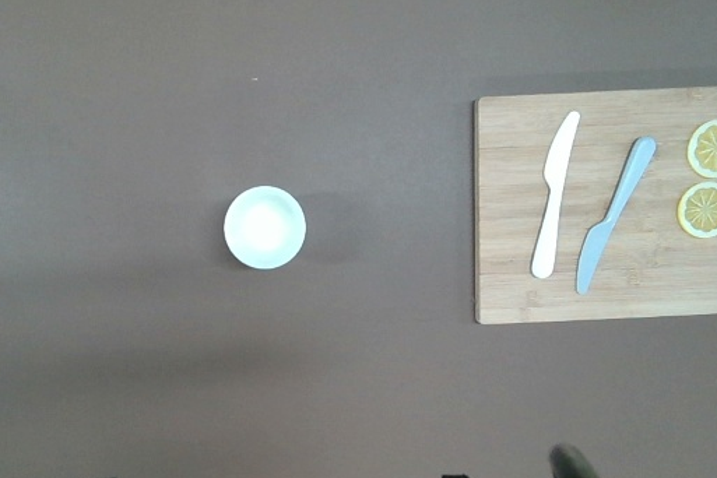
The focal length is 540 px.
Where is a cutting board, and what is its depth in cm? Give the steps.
Location: (656, 270)
Endpoints: (613, 92), (622, 316)
Size in pixels = √((622 - 613)² + (316 - 92)²) = 224 px
Physical size ≈ 23.5 cm
Distance from the camera = focal length · physical size / size in pixels = 540 · 23.5 / 224 = 56.7 cm
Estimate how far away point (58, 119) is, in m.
0.565
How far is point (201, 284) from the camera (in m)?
0.588
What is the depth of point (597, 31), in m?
0.549
